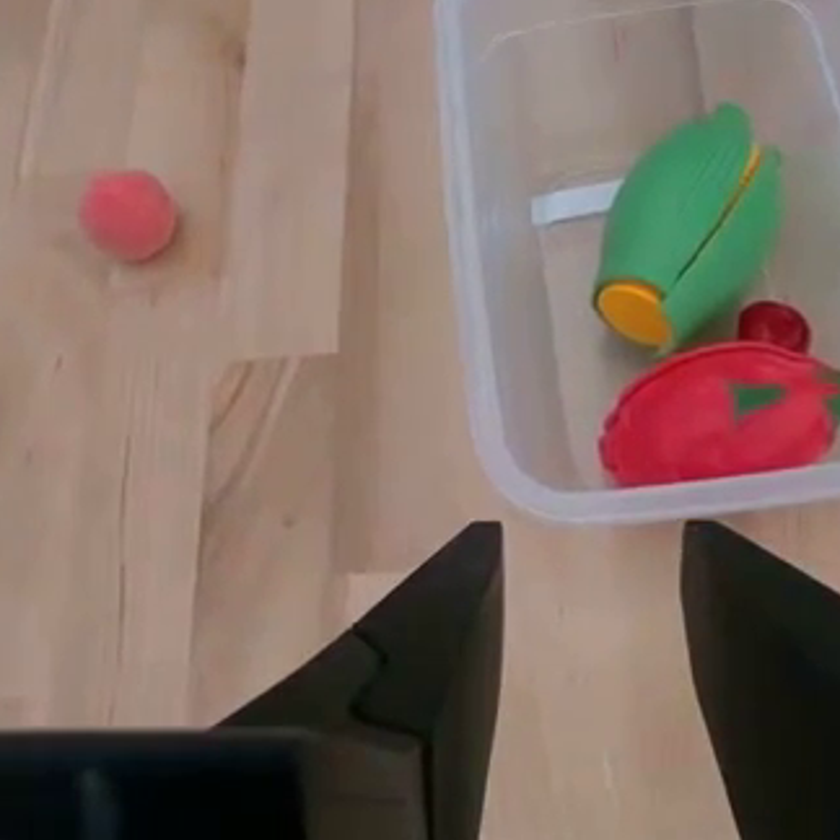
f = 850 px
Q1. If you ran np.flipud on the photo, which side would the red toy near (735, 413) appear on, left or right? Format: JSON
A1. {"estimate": "right"}

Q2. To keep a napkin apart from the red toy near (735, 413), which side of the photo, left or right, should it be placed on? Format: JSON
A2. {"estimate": "left"}

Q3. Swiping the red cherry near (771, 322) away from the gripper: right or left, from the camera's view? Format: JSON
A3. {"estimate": "right"}

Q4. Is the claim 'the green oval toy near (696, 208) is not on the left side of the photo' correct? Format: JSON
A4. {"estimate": "yes"}

